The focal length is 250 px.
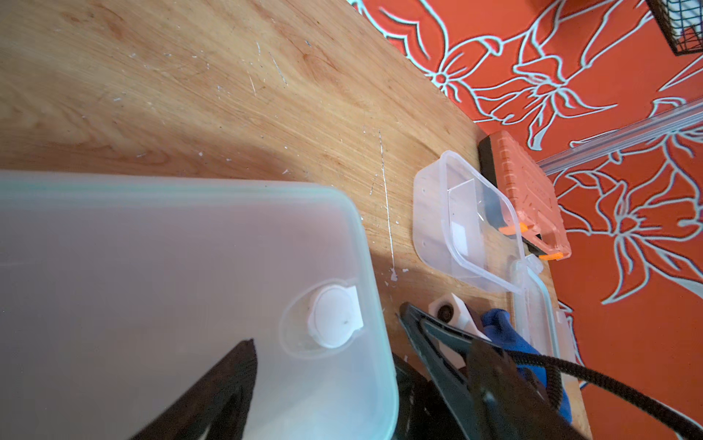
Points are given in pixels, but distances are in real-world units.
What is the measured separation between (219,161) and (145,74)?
6.8 centimetres

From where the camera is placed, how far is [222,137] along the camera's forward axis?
18.8 cm

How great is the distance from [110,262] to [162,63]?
13.1 cm

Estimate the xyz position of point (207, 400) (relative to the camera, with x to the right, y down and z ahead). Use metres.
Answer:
(-0.042, 0.049, 0.069)

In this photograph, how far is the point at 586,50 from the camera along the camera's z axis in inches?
17.87

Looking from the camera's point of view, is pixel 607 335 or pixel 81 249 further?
pixel 607 335

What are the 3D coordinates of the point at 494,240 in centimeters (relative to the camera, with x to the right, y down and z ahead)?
(24.2, 4.5, 43.0)

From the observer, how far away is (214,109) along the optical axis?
19.0 centimetres

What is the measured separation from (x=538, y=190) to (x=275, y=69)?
533 mm

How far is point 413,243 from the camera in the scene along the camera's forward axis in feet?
0.967

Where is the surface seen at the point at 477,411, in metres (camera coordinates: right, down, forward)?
(0.042, 0.064, 0.085)

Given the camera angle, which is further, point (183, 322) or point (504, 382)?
point (183, 322)

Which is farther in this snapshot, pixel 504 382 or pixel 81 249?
pixel 81 249

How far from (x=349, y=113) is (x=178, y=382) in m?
0.264

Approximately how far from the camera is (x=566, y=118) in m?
0.595

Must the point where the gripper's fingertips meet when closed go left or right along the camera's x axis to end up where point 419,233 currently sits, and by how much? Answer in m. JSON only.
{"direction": "right", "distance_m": 0.075}

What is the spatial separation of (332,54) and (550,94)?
20.44 inches

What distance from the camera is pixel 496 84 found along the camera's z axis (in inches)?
20.50

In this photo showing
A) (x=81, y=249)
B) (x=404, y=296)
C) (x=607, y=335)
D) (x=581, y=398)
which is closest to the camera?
(x=81, y=249)

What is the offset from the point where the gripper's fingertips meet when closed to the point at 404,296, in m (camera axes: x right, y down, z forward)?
(0.052, 0.033, 0.169)

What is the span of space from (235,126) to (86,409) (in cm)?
17.4

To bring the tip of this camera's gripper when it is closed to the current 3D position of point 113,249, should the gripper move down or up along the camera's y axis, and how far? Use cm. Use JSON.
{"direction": "up", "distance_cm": 3.2}

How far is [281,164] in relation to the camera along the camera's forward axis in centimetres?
21.4

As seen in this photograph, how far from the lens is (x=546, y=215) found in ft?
1.607

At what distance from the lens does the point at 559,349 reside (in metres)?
0.447

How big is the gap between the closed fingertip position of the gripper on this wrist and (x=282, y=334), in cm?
10.2

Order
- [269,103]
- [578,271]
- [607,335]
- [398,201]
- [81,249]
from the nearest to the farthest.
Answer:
[81,249], [269,103], [398,201], [607,335], [578,271]
